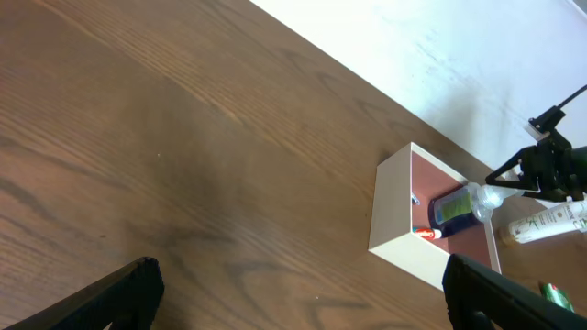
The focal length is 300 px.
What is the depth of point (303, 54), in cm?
66.4
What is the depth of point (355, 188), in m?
0.534
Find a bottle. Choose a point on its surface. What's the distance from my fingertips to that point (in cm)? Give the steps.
Where the fingertips would meet: at (292, 271), depth ≈ 9.5 cm
Bottle: at (461, 209), depth ≈ 52.6 cm
Ahead = object depth - fingertip depth = 52.6 - 9.5 = 43.1 cm
Right of the fingertips ≈ 29.6 cm
Down from the fingertips ≈ 4.4 cm
Straight-line distance = √(ahead² + right² + down²) = √(43.1² + 29.6² + 4.4²) = 52.5 cm
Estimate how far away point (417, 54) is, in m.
0.666
